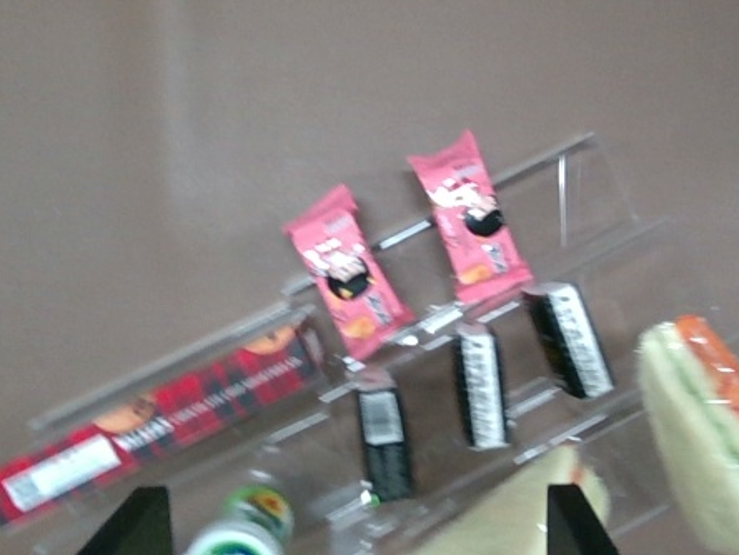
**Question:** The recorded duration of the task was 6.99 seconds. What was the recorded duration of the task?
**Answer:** 6.99 seconds

**Question:** Guess how far the surface at (654, 202) is from the lens. A rough figure will do. Reply in plain English.
**Answer:** About 55 cm.

**Question:** How far is the surface at (466, 104) from where the picture was taken? A rough figure will do. Reply in plain English.
**Answer:** The camera is 55 cm from the surface at (466, 104).

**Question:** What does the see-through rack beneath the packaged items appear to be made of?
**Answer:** Clear plastic

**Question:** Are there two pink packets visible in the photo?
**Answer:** Yes

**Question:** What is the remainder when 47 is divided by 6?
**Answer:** 5

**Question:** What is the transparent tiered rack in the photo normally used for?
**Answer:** Holding and displaying products

**Question:** What's the depth to the sandwich near (738, 454)? A rough figure will do. Reply in plain English.
**Answer:** 33 cm or so.

